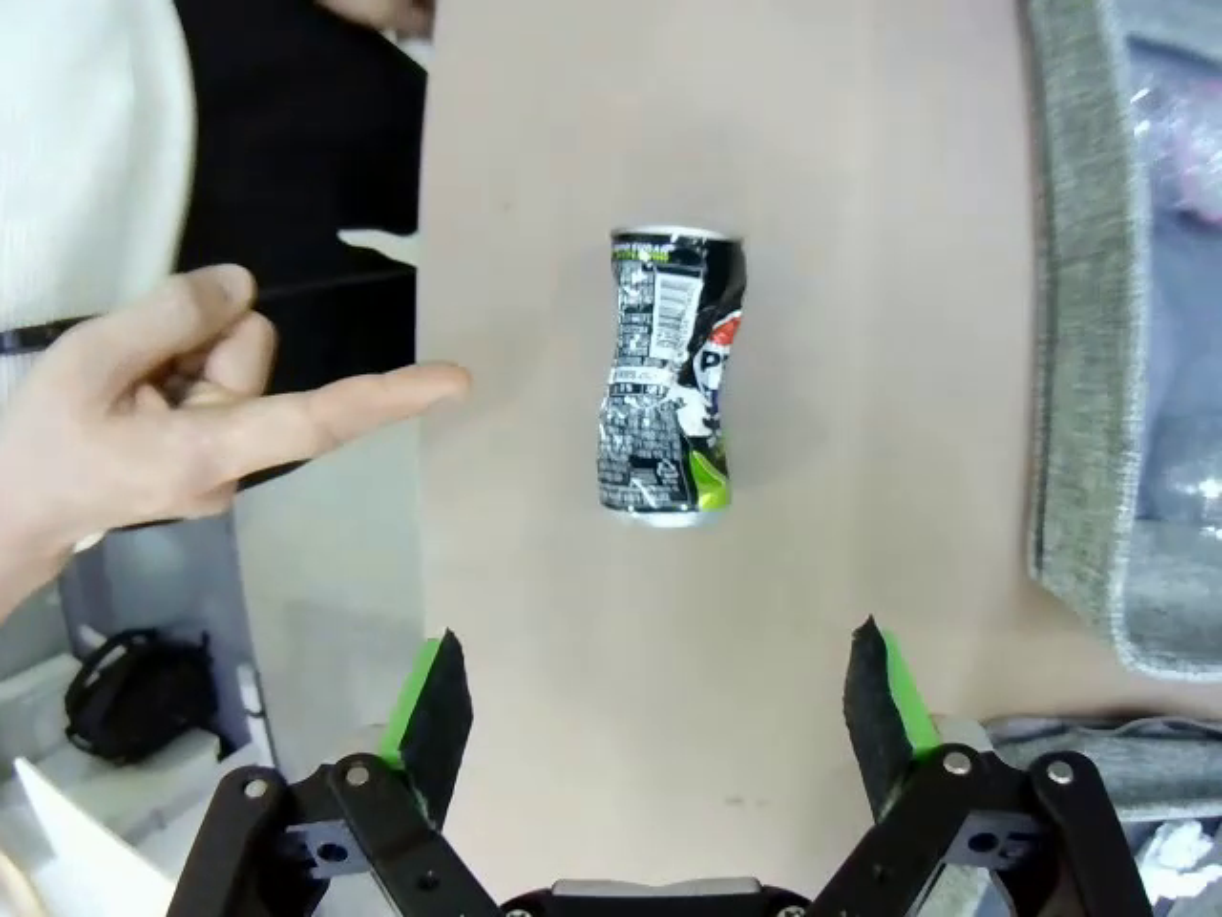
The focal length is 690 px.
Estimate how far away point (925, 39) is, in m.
0.23
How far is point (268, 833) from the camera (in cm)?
8.1
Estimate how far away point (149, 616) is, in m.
1.73
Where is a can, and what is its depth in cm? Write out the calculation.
Pixel: (680, 277)
Edges: (661, 526), (680, 227)
Size in pixels = √((680 − 661)² + (526 − 227)²) = 300 px
True size ≈ 10.7 cm
Distance from the camera = focal length × true size / size in pixels = 690 × 10.7 / 300 = 24.6 cm
